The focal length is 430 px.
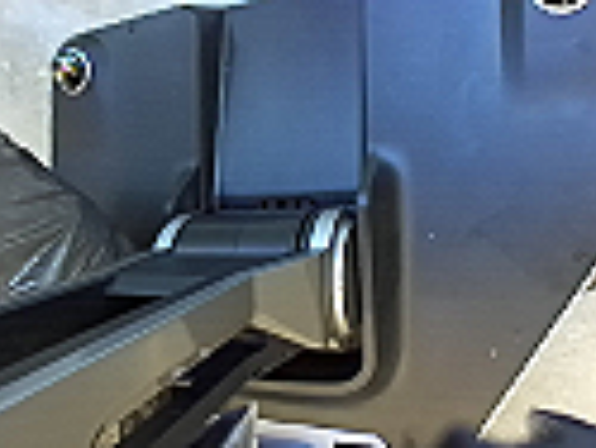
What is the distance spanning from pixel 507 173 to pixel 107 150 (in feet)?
1.517

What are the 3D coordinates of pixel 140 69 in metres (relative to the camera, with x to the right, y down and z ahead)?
(-0.184, -0.183, 0.527)

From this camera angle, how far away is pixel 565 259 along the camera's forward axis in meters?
0.334

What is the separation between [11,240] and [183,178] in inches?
8.42

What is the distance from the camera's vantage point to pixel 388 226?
0.381 metres

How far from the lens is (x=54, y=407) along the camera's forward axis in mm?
160

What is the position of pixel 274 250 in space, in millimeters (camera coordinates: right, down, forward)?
(-18, 20, 340)

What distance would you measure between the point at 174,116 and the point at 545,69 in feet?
1.285

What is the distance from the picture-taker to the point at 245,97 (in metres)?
0.500

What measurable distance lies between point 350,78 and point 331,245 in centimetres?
20.2

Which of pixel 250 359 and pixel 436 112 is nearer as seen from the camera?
pixel 250 359

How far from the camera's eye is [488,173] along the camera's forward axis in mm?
365

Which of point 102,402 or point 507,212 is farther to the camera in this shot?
point 507,212

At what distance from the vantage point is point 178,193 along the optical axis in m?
0.525

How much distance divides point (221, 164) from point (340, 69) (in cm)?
17.4

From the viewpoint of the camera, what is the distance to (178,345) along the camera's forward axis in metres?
0.198

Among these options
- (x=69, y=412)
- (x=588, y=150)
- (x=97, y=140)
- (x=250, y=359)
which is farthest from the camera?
(x=97, y=140)

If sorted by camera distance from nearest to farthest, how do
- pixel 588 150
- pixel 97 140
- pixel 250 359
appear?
pixel 250 359
pixel 588 150
pixel 97 140

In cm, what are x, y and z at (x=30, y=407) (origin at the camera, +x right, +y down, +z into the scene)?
(-8.8, 6.1, 15.2)

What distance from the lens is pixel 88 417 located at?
0.563 ft

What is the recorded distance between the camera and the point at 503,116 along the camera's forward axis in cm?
36.4

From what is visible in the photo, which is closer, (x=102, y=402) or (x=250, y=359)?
(x=102, y=402)

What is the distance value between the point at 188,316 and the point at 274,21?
0.391m
